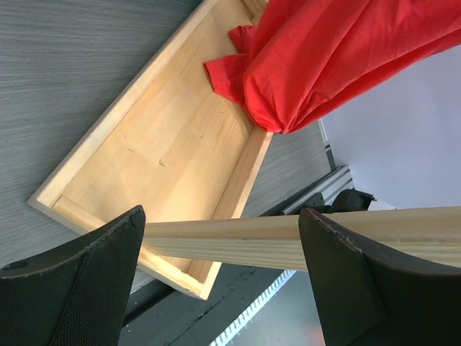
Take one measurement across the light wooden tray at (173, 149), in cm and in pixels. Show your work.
True size: about 23.8 cm
Edge pixels: (128, 86), (249, 192)
Size in pixels = sqrt((249 - 128)^2 + (192 - 86)^2) = 161 px
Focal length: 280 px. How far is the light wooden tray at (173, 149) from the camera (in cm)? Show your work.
Depth = focal length * true size / size in pixels = 280 * 23.8 / 161 = 41.4 cm
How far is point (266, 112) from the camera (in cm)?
50.5
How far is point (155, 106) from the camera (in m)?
0.41
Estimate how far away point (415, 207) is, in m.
0.78
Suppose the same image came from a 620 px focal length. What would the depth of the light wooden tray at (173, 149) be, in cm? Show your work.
Depth = focal length * true size / size in pixels = 620 * 23.8 / 161 = 91.7 cm
